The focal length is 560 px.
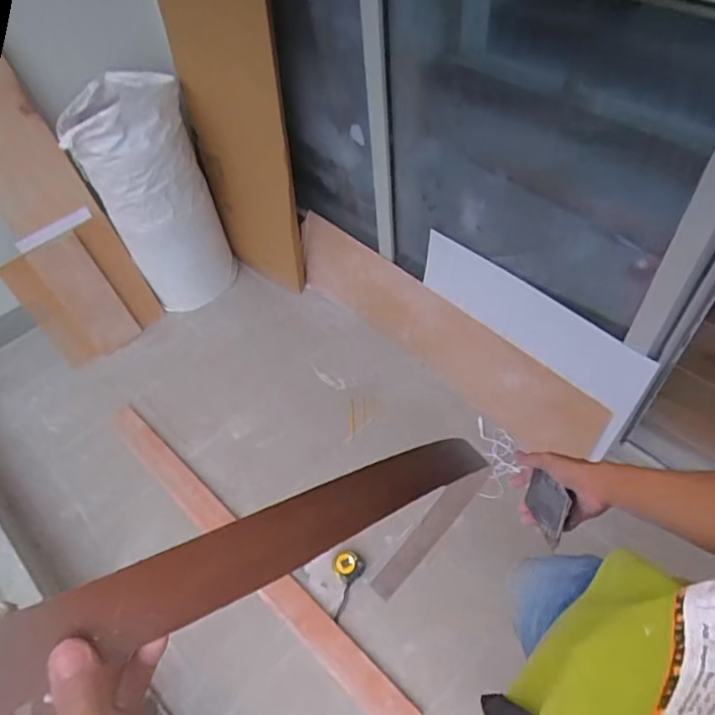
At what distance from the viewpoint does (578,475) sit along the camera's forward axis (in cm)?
67.5

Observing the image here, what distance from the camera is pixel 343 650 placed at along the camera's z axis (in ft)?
4.15

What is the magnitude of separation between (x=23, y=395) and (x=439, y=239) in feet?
4.66

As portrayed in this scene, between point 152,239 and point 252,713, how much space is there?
1.33 metres

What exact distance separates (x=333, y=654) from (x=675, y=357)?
998 mm

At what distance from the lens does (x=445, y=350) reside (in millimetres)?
1656

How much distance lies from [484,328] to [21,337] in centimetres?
150.3

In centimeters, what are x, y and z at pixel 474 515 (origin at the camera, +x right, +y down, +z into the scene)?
(31.8, 43.0, 152.2)

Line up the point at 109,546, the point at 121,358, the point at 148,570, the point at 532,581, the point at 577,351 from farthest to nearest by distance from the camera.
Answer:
the point at 121,358 → the point at 109,546 → the point at 577,351 → the point at 532,581 → the point at 148,570

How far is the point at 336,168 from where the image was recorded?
64.40 inches

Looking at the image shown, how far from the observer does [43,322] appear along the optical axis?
1783mm

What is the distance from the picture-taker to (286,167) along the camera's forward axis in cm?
167.2

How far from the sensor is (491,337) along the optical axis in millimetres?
1518

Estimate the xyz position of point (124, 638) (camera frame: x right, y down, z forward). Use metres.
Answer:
(-0.121, 0.146, 0.291)

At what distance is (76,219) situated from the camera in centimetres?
168.8

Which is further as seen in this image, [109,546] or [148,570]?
[109,546]

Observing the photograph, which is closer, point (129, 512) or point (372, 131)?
point (372, 131)

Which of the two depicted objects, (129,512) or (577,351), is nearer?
(577,351)

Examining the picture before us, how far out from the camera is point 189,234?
70.22 inches

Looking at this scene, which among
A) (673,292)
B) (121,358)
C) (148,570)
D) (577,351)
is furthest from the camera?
(121,358)

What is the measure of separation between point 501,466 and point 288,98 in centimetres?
114.3

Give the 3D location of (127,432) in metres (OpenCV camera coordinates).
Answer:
(-0.682, 0.222, 1.656)

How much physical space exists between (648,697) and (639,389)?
1034mm
